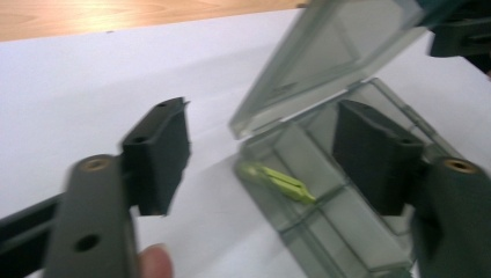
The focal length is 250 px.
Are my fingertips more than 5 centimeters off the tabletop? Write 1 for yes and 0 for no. 1
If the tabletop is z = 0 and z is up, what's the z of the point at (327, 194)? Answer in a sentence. Relative to the tabletop, the height of the point at (327, 194) is 2.1 centimeters.
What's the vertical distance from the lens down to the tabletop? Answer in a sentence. The lens's height over the tabletop is 18.1 centimeters.
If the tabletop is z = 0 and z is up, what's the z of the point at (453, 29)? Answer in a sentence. Measured up from the tabletop, the point at (453, 29) is at 12.9 centimeters.
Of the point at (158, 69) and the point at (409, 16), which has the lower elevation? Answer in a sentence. Of the point at (158, 69) and the point at (409, 16), the point at (158, 69) is lower.
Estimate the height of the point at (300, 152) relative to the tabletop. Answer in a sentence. Relative to the tabletop, the height of the point at (300, 152) is 2.8 centimeters.
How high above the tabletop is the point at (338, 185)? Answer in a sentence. Measured up from the tabletop, the point at (338, 185) is at 3.8 centimeters.
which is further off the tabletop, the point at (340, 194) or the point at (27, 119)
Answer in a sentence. Of the point at (340, 194) and the point at (27, 119), the point at (340, 194) is higher.
